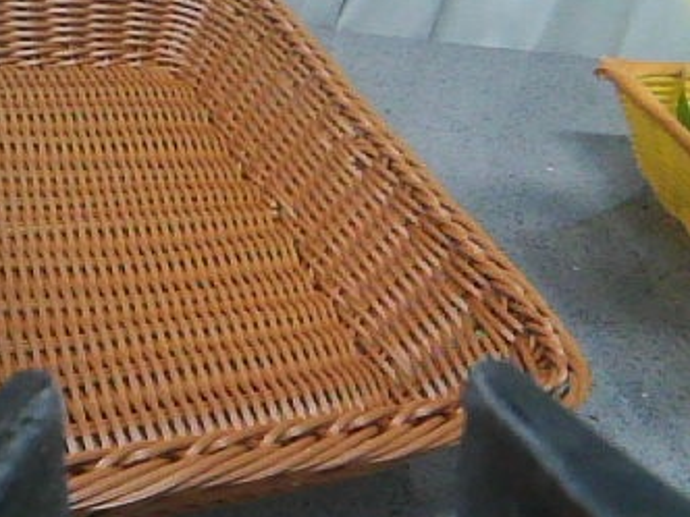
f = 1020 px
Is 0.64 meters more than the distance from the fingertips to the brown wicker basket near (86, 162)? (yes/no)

Yes

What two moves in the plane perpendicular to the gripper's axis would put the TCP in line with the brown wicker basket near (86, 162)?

Left 0.073 meters, then down 0.075 meters

